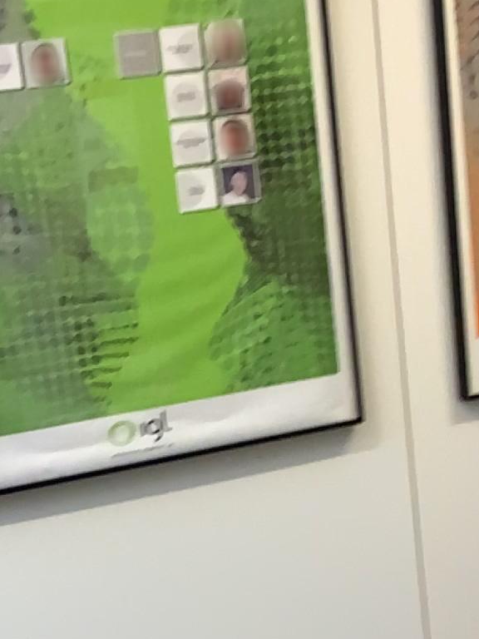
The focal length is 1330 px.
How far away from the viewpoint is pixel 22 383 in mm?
2383

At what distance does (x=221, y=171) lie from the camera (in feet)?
8.08

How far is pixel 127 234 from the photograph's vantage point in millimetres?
2416

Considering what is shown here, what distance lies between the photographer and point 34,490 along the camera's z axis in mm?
2428

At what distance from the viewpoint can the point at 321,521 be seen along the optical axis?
8.70 feet

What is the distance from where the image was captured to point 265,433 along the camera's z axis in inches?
101

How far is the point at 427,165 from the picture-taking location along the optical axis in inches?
104
